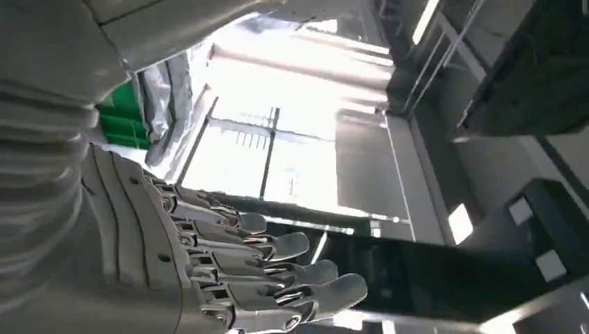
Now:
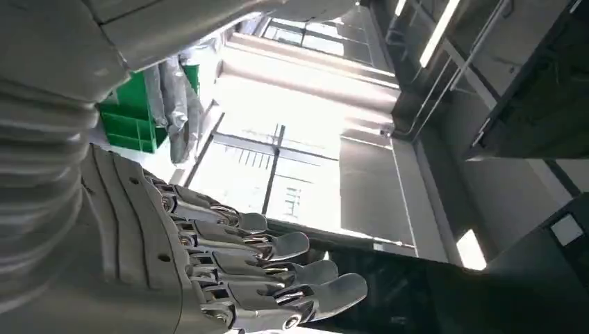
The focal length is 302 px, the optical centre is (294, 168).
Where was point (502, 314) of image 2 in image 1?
[468, 285]
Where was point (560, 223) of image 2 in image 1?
[517, 204]
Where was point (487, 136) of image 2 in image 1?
[470, 117]
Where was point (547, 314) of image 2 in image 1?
[503, 284]
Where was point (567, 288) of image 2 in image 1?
[519, 261]
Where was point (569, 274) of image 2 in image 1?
[521, 249]
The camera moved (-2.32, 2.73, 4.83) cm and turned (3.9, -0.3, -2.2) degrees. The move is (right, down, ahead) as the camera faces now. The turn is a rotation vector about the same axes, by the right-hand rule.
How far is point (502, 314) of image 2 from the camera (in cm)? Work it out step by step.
In image 1: (468, 285)
Lens distortion: small
Corrected for the turn = (468, 285) rotated by (-3.9, 0.3, 2.2) degrees = (470, 317)
Parallax in x = 470 − 502 = -32 px
Pixels from centre = 470 − 294 = 176 px
Depth = (focal length × move right − pixels from centre × move ahead) / parallax = (302 × (-2.32) − 176 × 4.83) / (-32) = (-700.64 − 850.08) / (-32) = -1550.72 / (-32) = 48.5 cm
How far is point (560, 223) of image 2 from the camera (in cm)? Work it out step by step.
In image 1: (517, 204)
Lens distortion: small
Corrected for the turn = (517, 204) rotated by (-3.9, 0.3, 2.2) degrees = (520, 234)
Parallax in x = 520 − 560 = -40 px
Pixels from centre = 520 − 294 = 226 px
Depth = (focal length × move right − pixels from centre × move ahead) / parallax = (302 × (-2.32) − 226 × 4.83) / (-40) = (-700.64 − 1091.58) / (-40) = -1792.22 / (-40) = 44.8 cm
